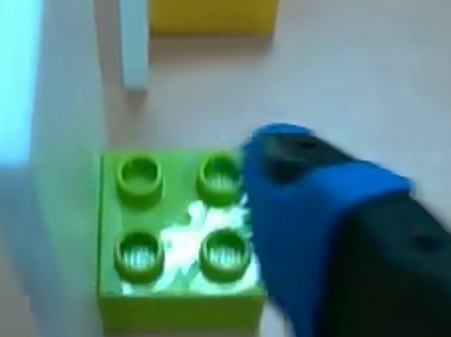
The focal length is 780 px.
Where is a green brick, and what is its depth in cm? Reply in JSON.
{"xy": [181, 240], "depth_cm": 16.1}
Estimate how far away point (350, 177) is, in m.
0.082
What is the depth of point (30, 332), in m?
0.164
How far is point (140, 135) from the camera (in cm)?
18.9
